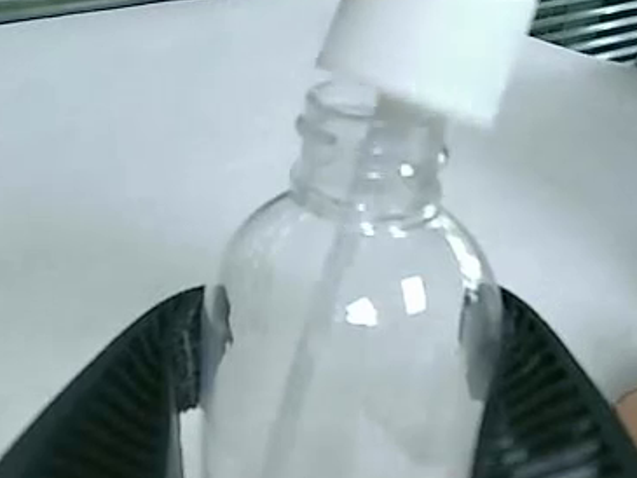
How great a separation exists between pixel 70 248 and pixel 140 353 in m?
0.282

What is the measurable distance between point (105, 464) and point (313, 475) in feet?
0.121

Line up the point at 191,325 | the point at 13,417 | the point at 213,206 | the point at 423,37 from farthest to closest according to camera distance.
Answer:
the point at 213,206 > the point at 13,417 > the point at 191,325 > the point at 423,37

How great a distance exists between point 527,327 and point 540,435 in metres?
0.022

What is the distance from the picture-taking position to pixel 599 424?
0.313 feet

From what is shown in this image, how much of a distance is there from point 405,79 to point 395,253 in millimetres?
27

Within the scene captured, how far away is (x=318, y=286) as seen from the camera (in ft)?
0.354

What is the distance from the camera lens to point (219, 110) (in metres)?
0.511

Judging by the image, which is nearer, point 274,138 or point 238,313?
point 238,313

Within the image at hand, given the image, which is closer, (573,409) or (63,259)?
(573,409)

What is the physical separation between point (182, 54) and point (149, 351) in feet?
1.659

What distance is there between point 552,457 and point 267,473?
4.6cm

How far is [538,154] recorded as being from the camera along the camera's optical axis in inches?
19.19

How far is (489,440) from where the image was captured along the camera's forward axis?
97 mm

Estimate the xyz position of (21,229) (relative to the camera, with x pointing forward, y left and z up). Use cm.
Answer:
(38.7, 14.3, 0.5)

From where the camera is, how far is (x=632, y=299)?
1.219 feet

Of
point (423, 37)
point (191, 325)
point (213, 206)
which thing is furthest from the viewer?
point (213, 206)

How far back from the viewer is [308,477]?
0.391 feet

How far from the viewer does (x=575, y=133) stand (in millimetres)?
517

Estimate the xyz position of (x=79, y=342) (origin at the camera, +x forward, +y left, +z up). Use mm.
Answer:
(324, 96, -42)

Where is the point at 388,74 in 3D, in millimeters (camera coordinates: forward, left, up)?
(89, -8, 19)

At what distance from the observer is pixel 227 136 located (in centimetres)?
48.1
